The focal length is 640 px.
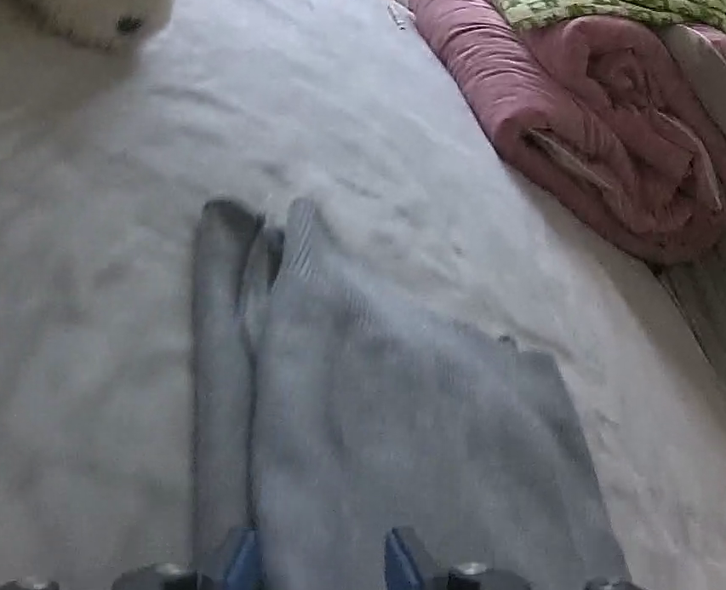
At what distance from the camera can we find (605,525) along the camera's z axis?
33.8cm

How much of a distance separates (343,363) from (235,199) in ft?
0.339

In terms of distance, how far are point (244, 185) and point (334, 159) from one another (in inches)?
4.90

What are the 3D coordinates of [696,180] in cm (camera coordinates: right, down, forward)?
(55.1, -20.7, 94.6)

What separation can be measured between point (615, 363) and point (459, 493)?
357 millimetres

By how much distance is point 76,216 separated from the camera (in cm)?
23.3

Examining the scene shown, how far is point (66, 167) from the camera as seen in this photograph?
0.250 metres

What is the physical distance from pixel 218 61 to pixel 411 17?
916mm

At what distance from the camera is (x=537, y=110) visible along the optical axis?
835 mm

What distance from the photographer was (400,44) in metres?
1.043

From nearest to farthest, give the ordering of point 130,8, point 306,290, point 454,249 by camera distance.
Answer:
point 306,290 < point 130,8 < point 454,249

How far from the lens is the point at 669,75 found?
2.795 feet

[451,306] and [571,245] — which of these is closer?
[451,306]

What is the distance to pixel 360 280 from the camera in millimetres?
327

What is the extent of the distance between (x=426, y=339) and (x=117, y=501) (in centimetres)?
19.6

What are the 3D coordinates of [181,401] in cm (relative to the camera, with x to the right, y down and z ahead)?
(-6.0, 3.4, 20.3)

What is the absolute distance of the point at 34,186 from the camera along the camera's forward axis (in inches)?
9.01

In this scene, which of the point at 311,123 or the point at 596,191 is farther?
the point at 596,191

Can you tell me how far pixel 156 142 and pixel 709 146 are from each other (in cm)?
93.6

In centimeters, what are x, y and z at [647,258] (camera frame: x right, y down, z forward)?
(48.6, -7.5, 101.8)

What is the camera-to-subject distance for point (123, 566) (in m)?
0.147

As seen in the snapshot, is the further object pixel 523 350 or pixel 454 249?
pixel 454 249

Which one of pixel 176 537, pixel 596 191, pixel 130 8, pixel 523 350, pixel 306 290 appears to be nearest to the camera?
pixel 176 537
